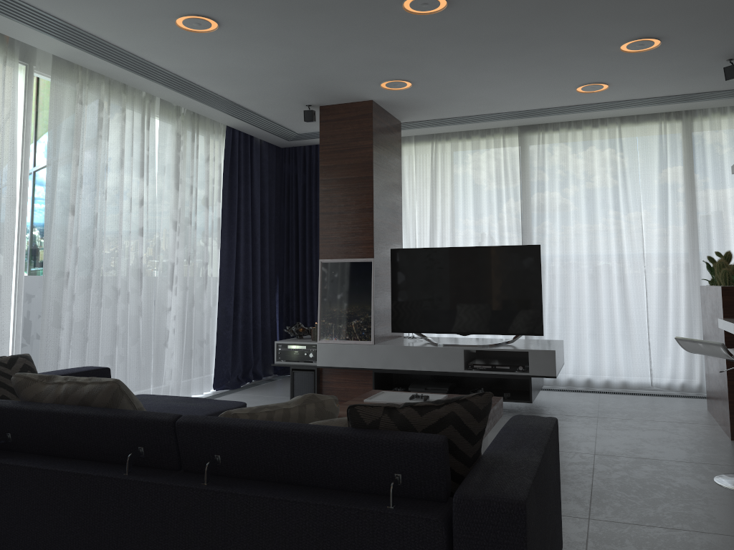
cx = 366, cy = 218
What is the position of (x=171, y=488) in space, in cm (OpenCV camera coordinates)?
(-55, 76, 178)

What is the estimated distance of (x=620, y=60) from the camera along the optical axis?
14.7 feet

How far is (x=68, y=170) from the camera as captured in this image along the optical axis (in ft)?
14.4

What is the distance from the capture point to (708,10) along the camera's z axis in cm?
365

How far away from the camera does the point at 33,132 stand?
443cm

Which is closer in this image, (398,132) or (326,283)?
(326,283)

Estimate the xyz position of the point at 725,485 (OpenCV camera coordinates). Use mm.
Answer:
(1742, 1302, 3081)

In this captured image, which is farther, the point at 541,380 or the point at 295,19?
the point at 541,380

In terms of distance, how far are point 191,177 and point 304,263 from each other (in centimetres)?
186

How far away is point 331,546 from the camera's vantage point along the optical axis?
1.60 metres

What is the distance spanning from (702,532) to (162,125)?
4675 mm

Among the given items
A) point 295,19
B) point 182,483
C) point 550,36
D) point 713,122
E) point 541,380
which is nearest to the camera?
point 182,483

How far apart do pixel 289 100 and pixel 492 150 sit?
2.27m

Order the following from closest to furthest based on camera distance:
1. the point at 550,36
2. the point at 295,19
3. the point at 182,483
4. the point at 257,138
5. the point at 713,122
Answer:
the point at 182,483 → the point at 295,19 → the point at 550,36 → the point at 713,122 → the point at 257,138

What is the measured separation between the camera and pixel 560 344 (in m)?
5.06

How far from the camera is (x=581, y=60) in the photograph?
14.6 feet

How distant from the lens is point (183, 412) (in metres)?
3.40

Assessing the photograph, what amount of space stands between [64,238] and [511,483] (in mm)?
3723

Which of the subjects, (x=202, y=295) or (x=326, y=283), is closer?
(x=326, y=283)

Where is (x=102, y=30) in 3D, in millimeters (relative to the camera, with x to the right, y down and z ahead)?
(-1616, -1152, 3873)

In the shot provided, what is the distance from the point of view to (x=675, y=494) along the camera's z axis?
2.98m

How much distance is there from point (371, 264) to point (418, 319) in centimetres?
59

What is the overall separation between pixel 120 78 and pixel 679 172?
16.1ft
